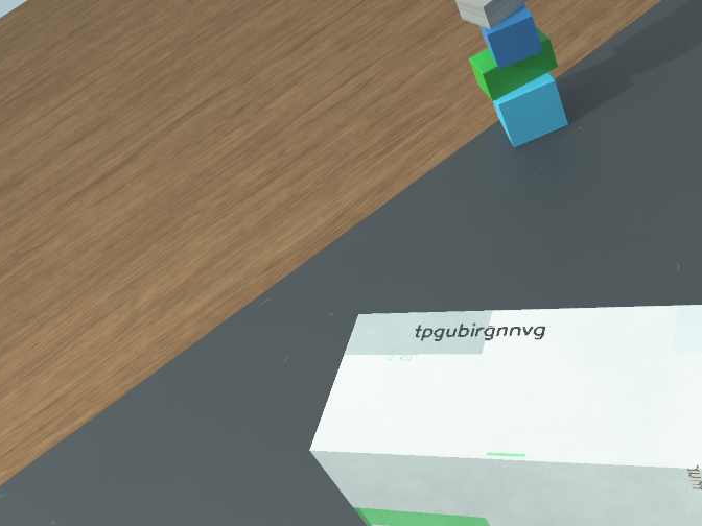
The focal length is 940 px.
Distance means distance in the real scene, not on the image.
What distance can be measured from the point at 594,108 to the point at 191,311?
1693mm

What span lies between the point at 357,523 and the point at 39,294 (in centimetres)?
224.0

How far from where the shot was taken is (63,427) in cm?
219.9

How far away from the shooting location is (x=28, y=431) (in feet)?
7.34

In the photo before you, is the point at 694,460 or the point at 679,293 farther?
the point at 679,293

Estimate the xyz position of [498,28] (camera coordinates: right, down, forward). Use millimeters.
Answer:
(106, -169, 672)

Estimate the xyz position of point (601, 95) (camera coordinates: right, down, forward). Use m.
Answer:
(0.200, -0.134, 0.744)

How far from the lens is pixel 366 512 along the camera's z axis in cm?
35.9

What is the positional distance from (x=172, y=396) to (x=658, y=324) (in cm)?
46.2

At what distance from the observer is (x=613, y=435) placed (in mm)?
288

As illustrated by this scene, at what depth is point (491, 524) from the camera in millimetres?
336

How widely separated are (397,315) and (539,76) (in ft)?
1.35

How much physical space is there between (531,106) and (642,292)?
19.3 cm

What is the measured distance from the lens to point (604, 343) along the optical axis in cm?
31.3

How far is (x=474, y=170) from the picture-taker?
74.2 cm

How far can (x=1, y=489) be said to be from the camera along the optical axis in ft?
2.30

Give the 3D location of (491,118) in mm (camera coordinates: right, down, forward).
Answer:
(356, -367, 2370)

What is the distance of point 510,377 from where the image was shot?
0.32 m

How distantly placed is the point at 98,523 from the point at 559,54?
2.07 metres
